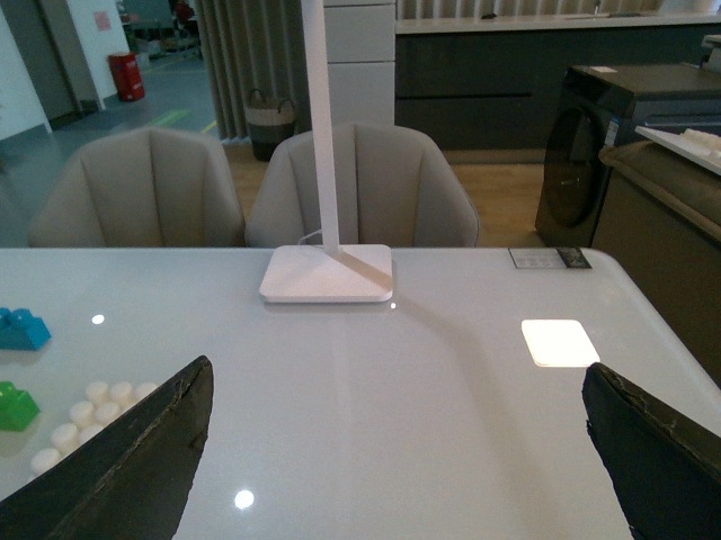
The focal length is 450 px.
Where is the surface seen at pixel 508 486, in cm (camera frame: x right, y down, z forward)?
(15.5, 22.2, 46.7)

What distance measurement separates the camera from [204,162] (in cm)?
100.9

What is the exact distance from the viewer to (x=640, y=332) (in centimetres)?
67.1

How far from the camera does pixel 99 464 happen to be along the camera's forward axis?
6.7 centimetres

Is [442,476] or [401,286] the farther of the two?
[401,286]

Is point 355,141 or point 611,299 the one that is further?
point 355,141

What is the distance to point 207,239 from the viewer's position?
1039mm

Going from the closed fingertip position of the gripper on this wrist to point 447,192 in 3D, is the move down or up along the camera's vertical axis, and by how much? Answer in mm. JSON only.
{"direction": "up", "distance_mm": 200}

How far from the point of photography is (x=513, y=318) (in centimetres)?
70.6

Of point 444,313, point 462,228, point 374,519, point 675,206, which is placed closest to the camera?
point 374,519

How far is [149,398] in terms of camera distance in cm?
8.3

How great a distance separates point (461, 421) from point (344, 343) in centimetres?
20.6

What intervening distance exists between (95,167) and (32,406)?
0.66 metres

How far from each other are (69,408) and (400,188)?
2.415 feet

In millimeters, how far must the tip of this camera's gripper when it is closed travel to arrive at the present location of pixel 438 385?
512

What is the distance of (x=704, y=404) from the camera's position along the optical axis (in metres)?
0.56

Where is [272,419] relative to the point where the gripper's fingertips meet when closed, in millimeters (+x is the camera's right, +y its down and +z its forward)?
(-116, 152, 444)

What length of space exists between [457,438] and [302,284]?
0.36 m

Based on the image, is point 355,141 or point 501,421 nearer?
point 501,421

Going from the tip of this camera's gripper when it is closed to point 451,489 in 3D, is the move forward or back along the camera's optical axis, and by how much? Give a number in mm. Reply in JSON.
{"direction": "forward", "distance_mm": 364}

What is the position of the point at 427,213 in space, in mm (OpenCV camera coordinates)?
(148, -138, 998)

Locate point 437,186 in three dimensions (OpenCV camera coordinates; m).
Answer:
(0.166, -0.194, 0.974)

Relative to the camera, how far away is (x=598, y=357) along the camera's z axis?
62.8cm

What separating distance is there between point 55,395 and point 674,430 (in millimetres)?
671

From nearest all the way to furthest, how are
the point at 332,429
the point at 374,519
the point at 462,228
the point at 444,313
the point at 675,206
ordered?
the point at 374,519 < the point at 332,429 < the point at 444,313 < the point at 462,228 < the point at 675,206

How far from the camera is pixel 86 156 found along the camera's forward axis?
3.316ft

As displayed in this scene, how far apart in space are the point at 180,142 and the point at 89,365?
59.0 centimetres
